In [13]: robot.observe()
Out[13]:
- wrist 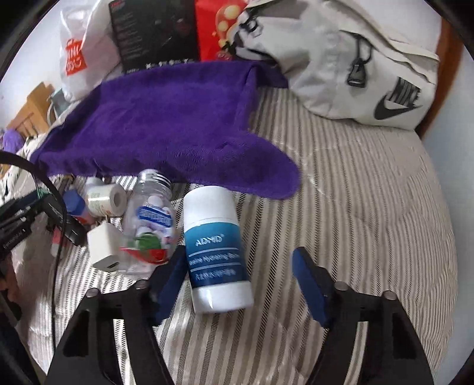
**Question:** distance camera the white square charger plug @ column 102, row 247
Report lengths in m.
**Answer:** Roughly 0.100m.

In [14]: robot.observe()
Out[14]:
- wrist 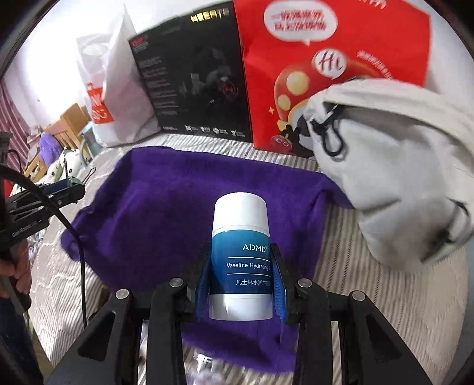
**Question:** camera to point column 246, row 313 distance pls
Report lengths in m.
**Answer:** Roughly 0.076m.

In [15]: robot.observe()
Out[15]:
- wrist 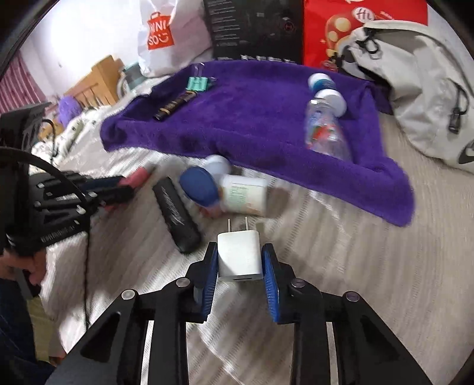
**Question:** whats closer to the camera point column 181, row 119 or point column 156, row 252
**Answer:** Point column 156, row 252.

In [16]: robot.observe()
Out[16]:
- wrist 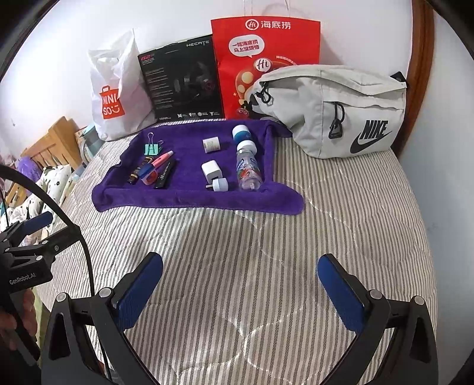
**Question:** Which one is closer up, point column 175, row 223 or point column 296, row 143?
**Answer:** Point column 175, row 223.

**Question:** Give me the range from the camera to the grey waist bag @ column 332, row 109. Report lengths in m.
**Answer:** Roughly 0.251m.

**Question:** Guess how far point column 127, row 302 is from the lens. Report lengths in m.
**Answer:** Roughly 0.062m.

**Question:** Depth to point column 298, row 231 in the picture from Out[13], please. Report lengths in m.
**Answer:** Roughly 0.133m.

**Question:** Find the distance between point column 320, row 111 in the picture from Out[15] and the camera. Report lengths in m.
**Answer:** Roughly 0.146m.

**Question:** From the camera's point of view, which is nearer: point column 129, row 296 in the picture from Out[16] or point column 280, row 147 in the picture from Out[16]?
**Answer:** Point column 129, row 296 in the picture from Out[16].

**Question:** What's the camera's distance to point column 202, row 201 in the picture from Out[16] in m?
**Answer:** Roughly 0.273m.

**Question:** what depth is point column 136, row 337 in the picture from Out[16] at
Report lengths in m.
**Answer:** Roughly 0.171m.

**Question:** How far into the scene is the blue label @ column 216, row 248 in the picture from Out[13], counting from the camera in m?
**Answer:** Roughly 0.096m.

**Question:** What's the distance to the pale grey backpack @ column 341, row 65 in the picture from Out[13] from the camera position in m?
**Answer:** Roughly 0.133m.

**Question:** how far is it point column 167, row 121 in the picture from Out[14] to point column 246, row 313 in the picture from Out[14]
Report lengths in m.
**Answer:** Roughly 0.366m.

